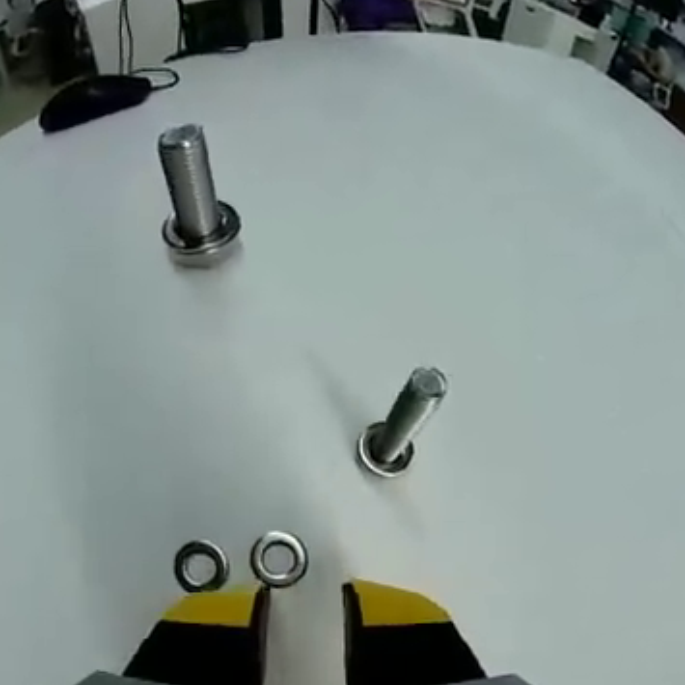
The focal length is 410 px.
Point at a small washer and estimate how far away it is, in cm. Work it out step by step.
Location: (276, 541)
Edge pixels: (251, 559), (307, 559)
Size in pixels = 307 − 251 = 56 px
Real size ≈ 1.9 cm
Depth = focal length × real size ÷ size in pixels = 410 × 1.9 ÷ 56 = 13.9 cm
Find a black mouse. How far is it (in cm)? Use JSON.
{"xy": [93, 97], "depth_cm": 25.6}
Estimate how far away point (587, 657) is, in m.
0.11
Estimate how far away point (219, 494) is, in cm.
14.0
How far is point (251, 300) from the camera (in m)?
0.17
